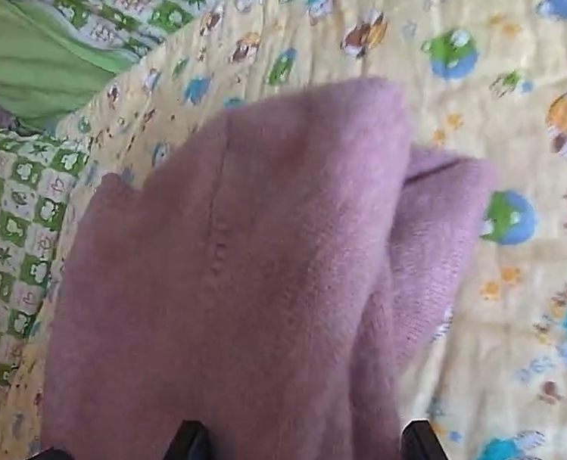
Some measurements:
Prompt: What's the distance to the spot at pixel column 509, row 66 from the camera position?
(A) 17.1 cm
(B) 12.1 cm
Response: A

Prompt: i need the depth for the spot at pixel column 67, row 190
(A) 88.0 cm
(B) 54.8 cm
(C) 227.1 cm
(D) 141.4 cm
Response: B

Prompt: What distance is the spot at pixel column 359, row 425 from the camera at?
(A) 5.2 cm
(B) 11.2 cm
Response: B

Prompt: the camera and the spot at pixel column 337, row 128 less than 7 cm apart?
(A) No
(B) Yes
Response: A

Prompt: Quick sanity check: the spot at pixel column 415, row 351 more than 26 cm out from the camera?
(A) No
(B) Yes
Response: A

